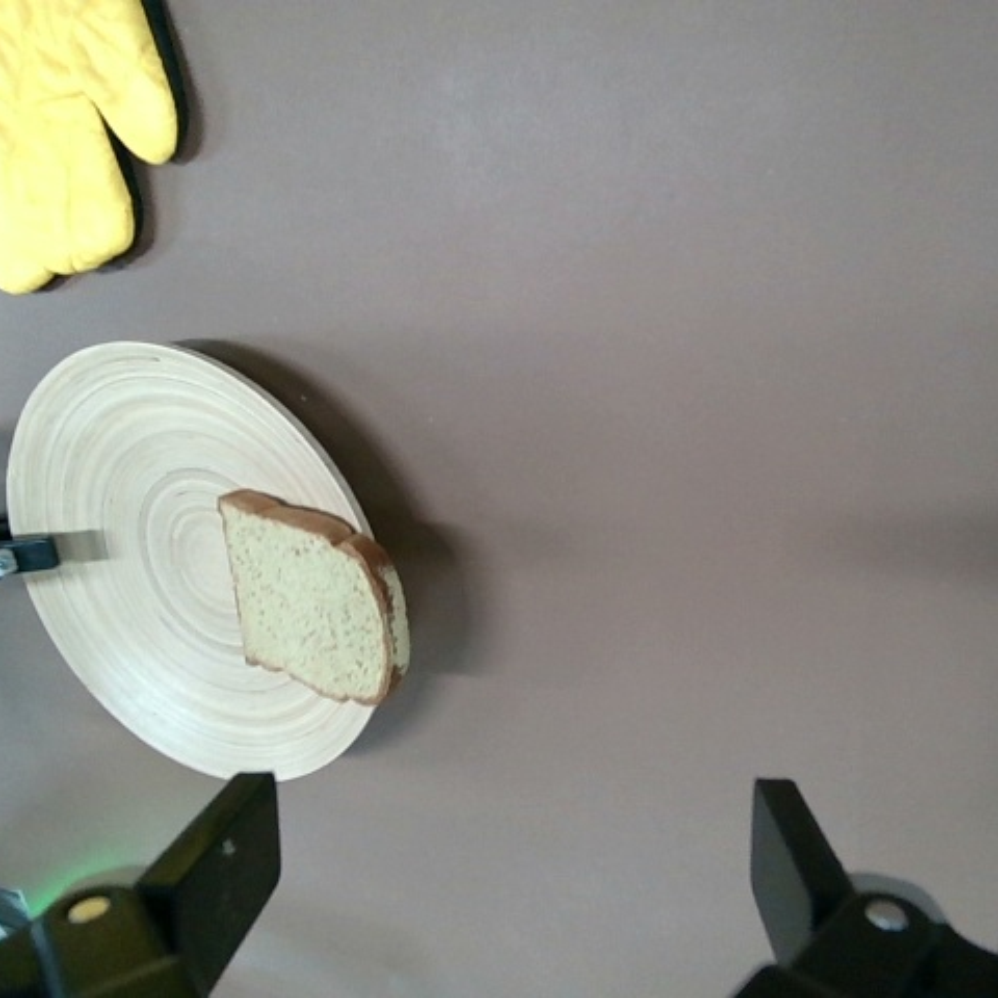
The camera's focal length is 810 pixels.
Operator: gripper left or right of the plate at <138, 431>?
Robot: Right
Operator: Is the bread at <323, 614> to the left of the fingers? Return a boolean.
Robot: True
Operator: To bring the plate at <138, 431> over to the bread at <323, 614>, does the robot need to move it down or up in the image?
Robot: Down
